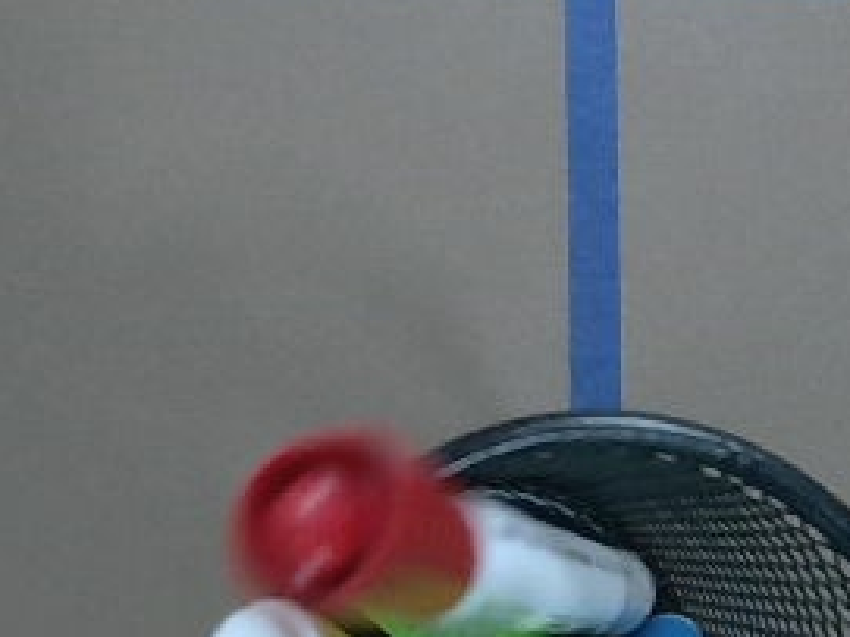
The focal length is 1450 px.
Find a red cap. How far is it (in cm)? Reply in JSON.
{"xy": [352, 522], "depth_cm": 14.5}
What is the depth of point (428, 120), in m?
0.271
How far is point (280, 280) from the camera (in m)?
0.265
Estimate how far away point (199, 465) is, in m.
0.261
